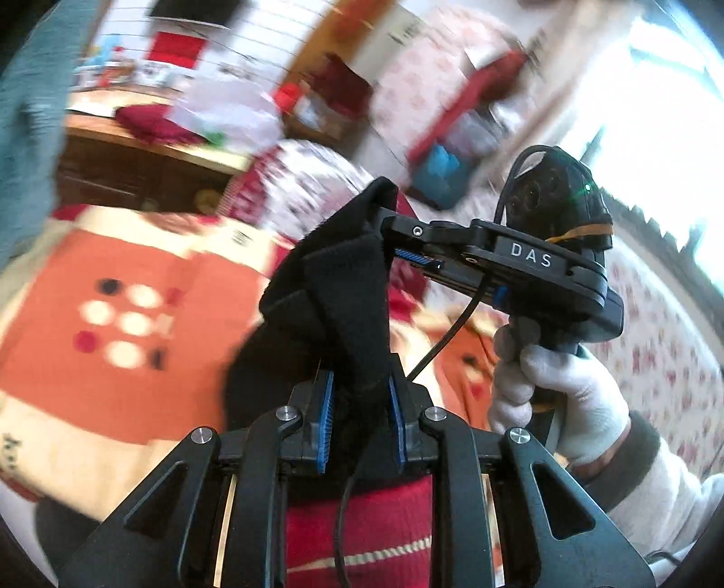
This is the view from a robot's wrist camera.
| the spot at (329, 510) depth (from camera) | 0.20 meters |
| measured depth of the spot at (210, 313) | 0.28 meters |
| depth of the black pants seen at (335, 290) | 0.10 meters |
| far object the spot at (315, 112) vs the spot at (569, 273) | the spot at (315, 112) |
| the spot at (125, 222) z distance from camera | 0.30 meters |
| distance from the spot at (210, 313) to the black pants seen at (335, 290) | 0.24 meters |
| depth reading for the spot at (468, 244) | 0.12 meters |
